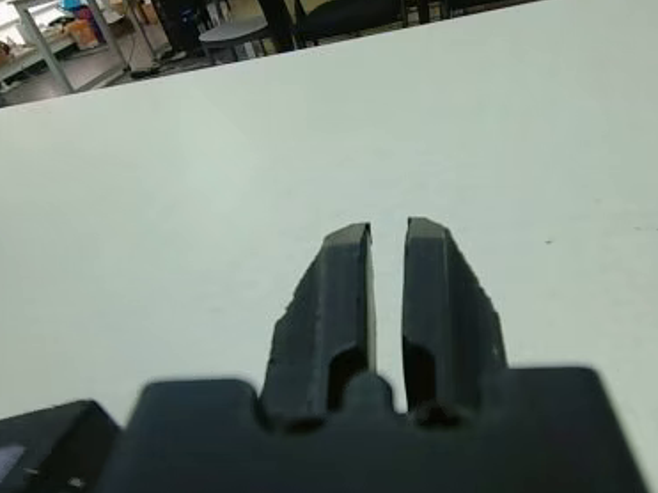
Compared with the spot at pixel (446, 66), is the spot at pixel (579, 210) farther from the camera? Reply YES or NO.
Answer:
NO
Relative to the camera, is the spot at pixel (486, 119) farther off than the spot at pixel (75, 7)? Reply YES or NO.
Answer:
NO
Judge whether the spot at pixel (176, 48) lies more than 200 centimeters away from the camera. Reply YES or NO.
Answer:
YES
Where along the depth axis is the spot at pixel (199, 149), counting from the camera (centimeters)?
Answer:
Somewhere near 45 centimeters.
